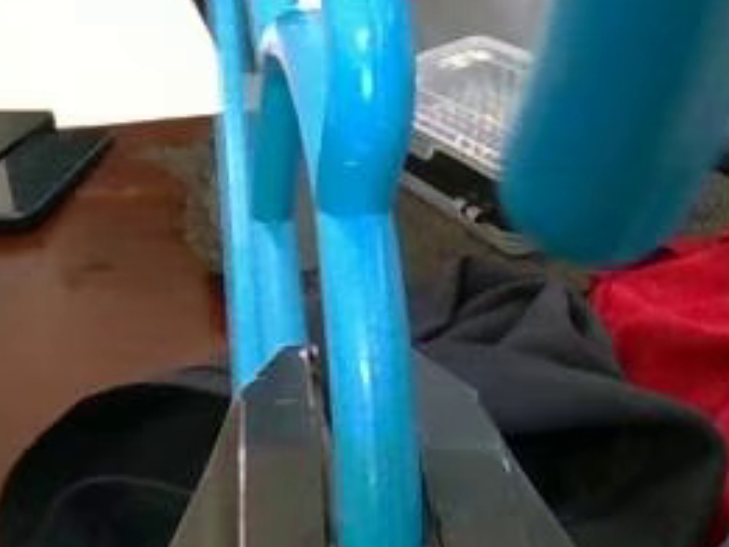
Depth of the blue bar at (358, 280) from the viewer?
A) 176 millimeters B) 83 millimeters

B

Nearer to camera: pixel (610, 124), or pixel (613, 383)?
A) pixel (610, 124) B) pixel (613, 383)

A

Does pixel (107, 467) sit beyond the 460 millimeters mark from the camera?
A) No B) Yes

A

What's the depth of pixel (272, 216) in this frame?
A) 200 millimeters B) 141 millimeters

B

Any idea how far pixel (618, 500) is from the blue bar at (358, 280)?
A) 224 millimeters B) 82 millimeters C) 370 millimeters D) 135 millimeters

A

